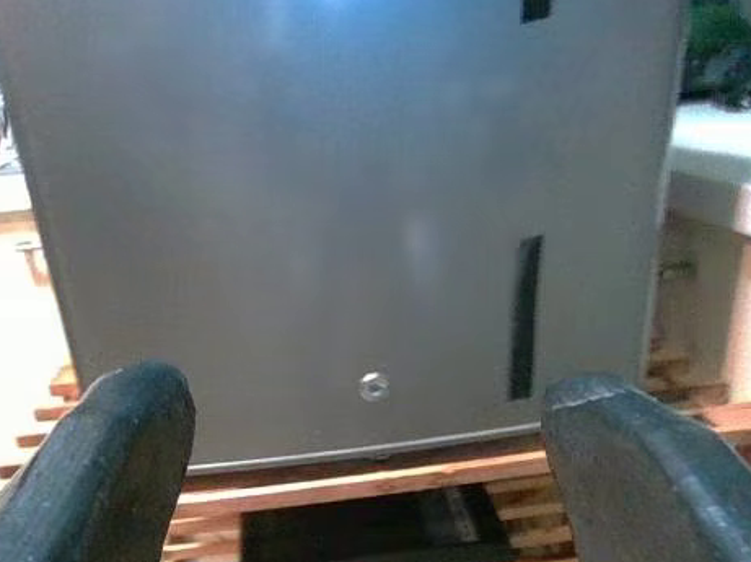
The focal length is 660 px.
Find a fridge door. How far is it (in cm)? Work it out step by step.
Pixel: (328, 178)
Endpoints: (33, 199), (663, 199)
Apparent size = 663 - 33 = 630 px
Actual size ≈ 39.4 cm
Distance = focal length · actual size / apparent size = 660 · 39.4 / 630 = 41.3 cm
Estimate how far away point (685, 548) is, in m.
0.065
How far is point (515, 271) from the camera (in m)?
0.429
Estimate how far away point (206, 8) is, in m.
0.358
